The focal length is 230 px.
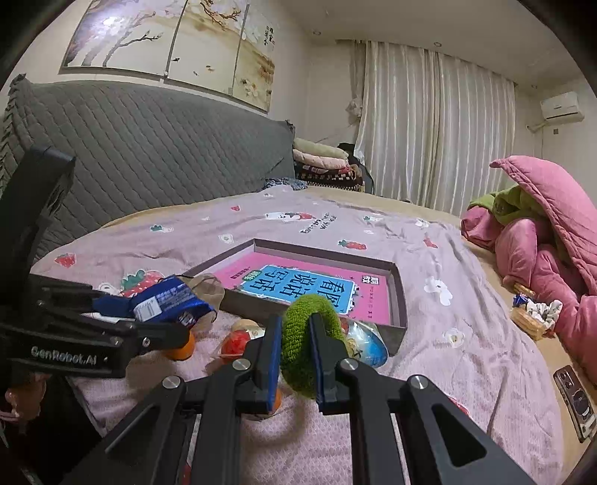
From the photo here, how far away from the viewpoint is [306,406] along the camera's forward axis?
17.1 cm

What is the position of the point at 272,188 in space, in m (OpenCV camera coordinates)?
(-0.121, -0.370, 1.129)

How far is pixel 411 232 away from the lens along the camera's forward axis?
0.72m

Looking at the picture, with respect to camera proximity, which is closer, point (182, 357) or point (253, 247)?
point (182, 357)

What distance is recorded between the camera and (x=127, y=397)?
0.14 meters

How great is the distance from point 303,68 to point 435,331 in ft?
10.37

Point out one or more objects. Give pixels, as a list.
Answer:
- green fuzzy ring (299, 336)

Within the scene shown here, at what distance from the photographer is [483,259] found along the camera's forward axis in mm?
581

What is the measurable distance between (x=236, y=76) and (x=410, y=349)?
1.84 metres

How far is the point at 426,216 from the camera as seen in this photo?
112.5cm

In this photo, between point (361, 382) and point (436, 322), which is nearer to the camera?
point (361, 382)

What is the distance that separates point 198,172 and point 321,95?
95.52 inches

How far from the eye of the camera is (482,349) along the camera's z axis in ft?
0.71

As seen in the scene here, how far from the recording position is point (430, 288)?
381mm

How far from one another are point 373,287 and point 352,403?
0.33 meters

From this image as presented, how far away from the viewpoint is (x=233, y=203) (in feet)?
2.87

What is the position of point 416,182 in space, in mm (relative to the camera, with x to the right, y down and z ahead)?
(1458, -948, 2387)

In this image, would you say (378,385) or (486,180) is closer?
(378,385)
